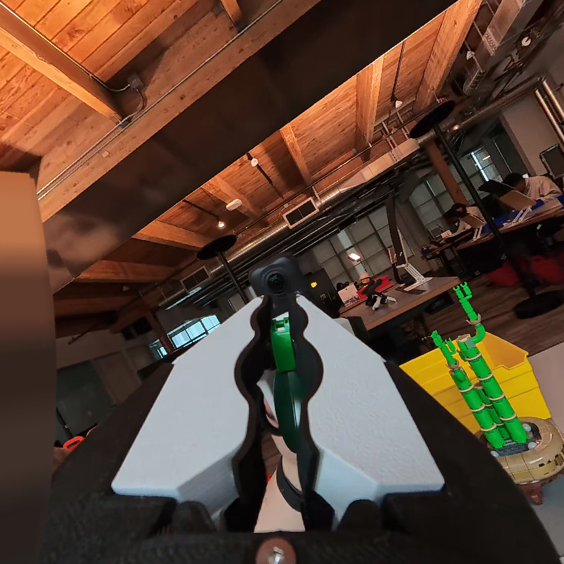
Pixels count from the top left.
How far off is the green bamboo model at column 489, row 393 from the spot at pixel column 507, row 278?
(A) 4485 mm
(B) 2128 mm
A
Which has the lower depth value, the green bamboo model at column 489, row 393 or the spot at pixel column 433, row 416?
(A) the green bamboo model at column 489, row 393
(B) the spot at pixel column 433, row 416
B
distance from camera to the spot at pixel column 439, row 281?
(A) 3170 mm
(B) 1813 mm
B
